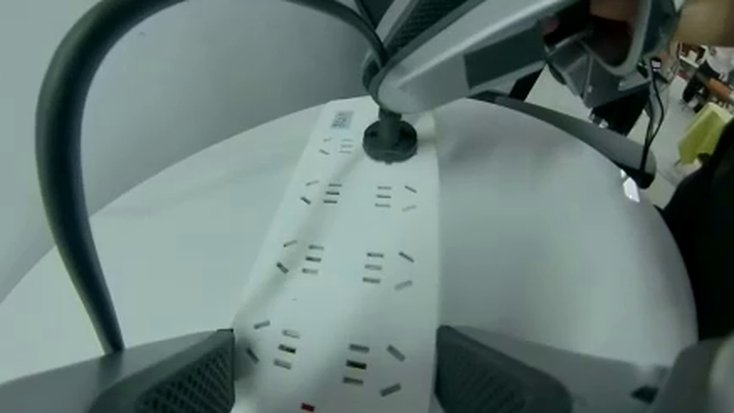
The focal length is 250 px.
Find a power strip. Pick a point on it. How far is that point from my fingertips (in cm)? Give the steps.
Where the fingertips would meet: pixel (357, 323), depth: about 11.0 cm
Power strip: pixel (346, 279), depth: about 12.7 cm
Ahead = object depth - fingertip depth = 12.7 - 11.0 = 1.7 cm
Right of the fingertips: about -0.5 cm
Down from the fingertips: about -1.6 cm
Distance = sqrt(ahead^2 + right^2 + down^2) = sqrt(1.7^2 + (-0.5)^2 + (-1.6)^2) = 2.4 cm
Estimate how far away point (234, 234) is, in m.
0.177
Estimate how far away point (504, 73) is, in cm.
9.1
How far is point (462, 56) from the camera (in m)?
0.088
